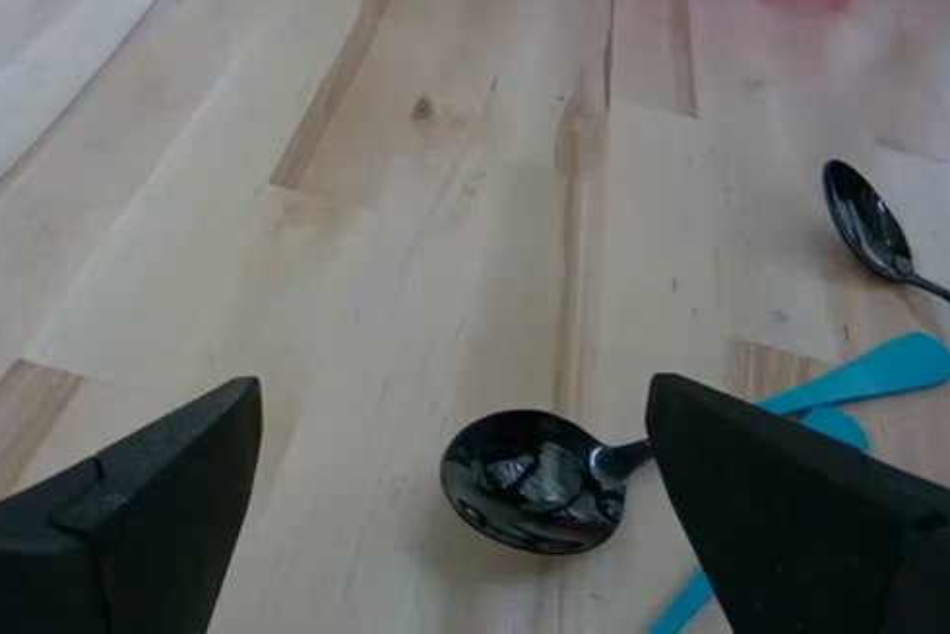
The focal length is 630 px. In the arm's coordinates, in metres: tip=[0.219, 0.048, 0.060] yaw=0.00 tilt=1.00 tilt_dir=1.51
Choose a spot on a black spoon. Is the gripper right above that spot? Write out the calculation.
Black spoon: pixel (536, 485)
Going straight down, the gripper lands at: (411, 531)
Gap right in the picture ≈ 0.029 m
Gap up in the picture ≈ 0.005 m
Picture right, in the arm's axes = (cos(yaw), sin(yaw)) = (cos(0.00), sin(0.00)) = (1.000, 0.000)
Picture up, in the arm's axes = (-sin(yaw), cos(yaw)) = (0.000, 1.000)
Move = gap right × picture right + gap up × picture up = 0.029 × (1.000, 0.000) + 0.005 × (0.000, 1.000) = (0.029, 0.005) m
Goal = tip + move = (0.219, 0.048) + (0.029, 0.005) = (0.248, 0.053) m
Length of the move = √(0.029² + 0.005²) = 0.029 m
Lined up (within 0.02 m)? 0.029 ≥ 0.02, so no
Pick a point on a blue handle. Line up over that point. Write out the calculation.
Blue handle: pixel (840, 386)
Going straight down, the gripper lands at: (411, 531)
Gap right in the picture ≈ 0.147 m
Gap up in the picture ≈ 0.052 m
Picture right, in the arm's axes = (cos(yaw), sin(yaw)) = (cos(0.00), sin(0.00)) = (1.000, 0.000)
Picture up, in the arm's axes = (-sin(yaw), cos(yaw)) = (0.000, 1.000)
Move = gap right × picture right + gap up × picture up = 0.147 × (1.000, 0.000) + 0.052 × (0.000, 1.000) = (0.147, 0.052) m
Goal = tip + move = (0.219, 0.048) + (0.147, 0.052) = (0.366, 0.100) m
Length of the move = √(0.147² + 0.052²) = 0.156 m
Lined up already (within 0.02 m)? 0.156 ≥ 0.02, so no
